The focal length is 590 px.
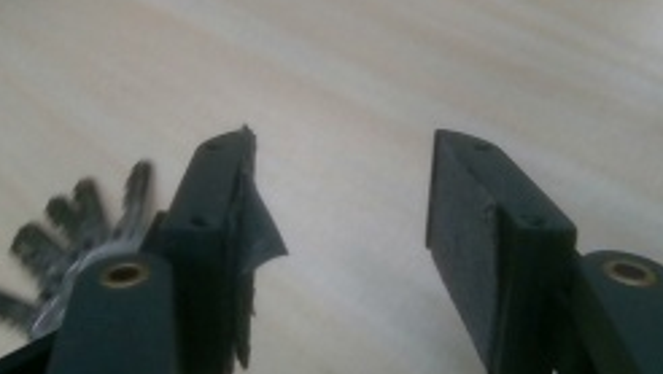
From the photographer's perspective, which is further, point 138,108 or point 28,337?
point 138,108

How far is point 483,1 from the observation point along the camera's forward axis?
6.87 inches

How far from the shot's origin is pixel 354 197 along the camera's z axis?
6.07 inches

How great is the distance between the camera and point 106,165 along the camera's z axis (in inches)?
7.22

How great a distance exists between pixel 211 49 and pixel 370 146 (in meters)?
0.073

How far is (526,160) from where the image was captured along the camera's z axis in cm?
14.7

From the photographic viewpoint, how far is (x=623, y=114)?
0.146 m

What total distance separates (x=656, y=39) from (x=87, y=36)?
192 mm

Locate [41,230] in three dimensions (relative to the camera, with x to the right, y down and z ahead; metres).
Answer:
(-0.090, 0.013, 0.177)

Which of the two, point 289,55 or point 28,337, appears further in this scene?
point 289,55

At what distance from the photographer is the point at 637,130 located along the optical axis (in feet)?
0.469

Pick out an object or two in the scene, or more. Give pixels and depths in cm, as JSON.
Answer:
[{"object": "keys", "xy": [76, 240], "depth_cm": 17.2}]

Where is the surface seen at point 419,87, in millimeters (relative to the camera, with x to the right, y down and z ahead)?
(24, -28, 166)

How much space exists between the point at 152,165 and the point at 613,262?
0.460ft

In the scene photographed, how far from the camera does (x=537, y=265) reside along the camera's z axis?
72 mm

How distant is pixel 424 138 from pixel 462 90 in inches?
0.71

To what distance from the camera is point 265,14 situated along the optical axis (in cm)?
19.7

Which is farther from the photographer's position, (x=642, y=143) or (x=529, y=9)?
(x=529, y=9)
